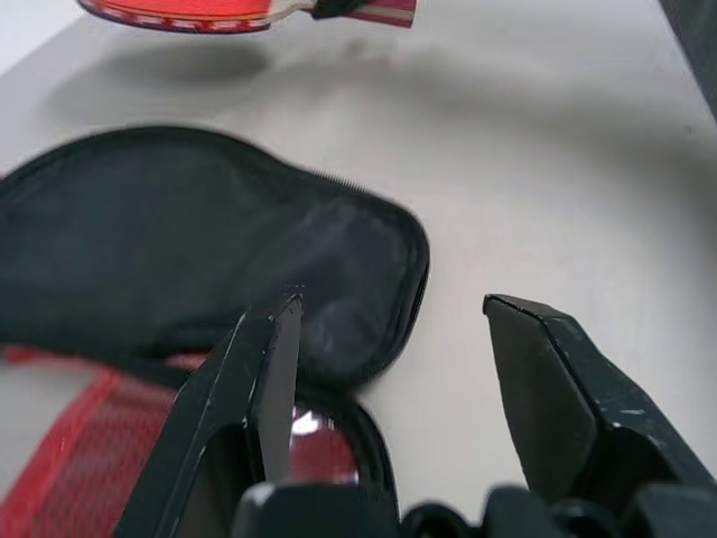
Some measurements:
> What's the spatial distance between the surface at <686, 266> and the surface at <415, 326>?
141 millimetres
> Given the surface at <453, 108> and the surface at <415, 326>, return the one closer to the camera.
the surface at <415, 326>
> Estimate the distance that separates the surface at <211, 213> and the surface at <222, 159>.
50 millimetres
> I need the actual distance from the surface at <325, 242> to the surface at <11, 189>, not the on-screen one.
222 millimetres
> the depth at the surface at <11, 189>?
291 millimetres
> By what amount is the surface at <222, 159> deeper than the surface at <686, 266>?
77 millimetres
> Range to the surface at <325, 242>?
244 millimetres
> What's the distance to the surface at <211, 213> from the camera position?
267 millimetres
